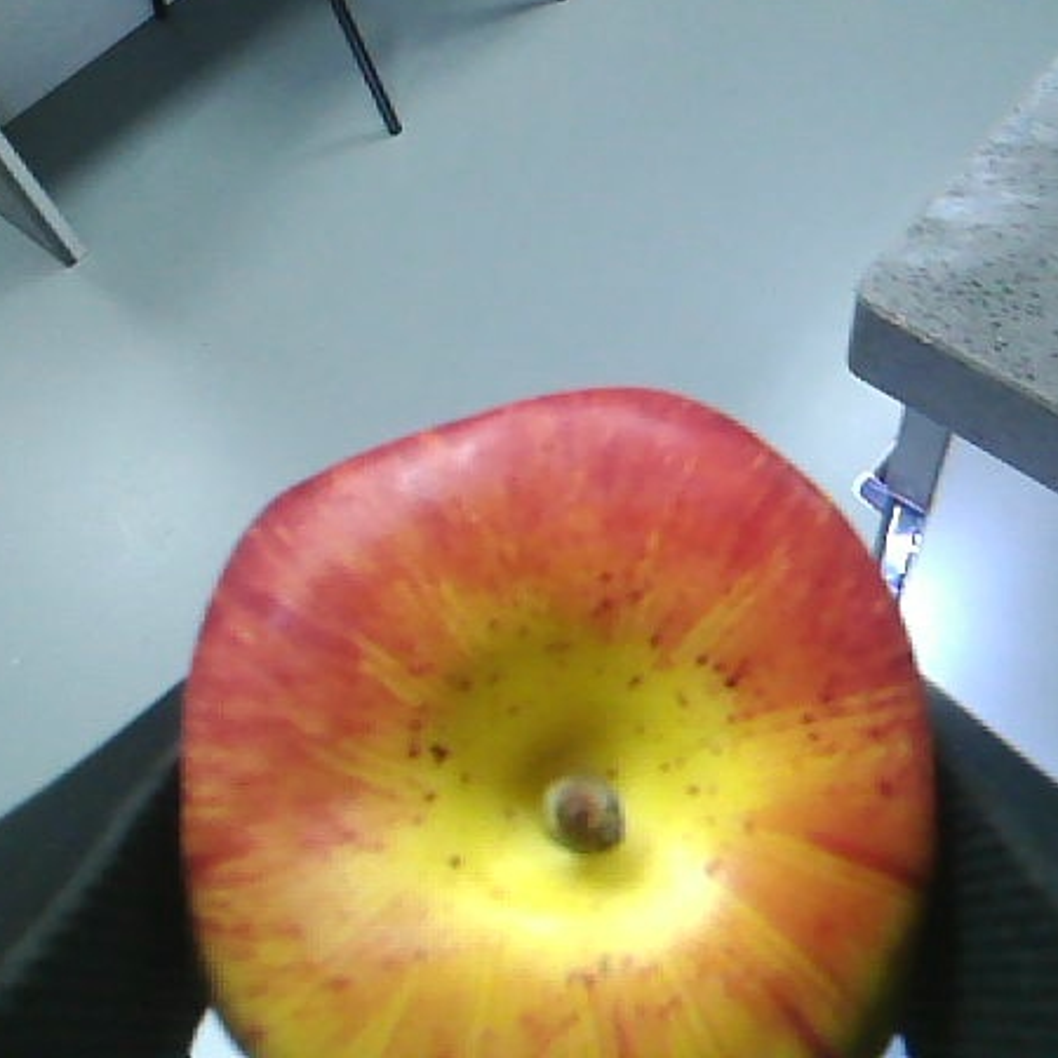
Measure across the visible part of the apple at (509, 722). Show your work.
True span ≈ 6.1 cm
Edges: (186, 722), (927, 722)
Span in pixels = 927 - 186 = 741 px
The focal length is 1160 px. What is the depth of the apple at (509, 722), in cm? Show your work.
Depth = focal length × true span / span in pixels = 1160 × 6.1 / 741 = 9.5 cm
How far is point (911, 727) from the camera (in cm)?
9.6
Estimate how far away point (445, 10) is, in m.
1.767
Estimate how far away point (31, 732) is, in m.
1.263
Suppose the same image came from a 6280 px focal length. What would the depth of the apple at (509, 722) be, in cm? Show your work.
Depth = focal length × true span / span in pixels = 6280 × 6.1 / 741 = 51.7 cm
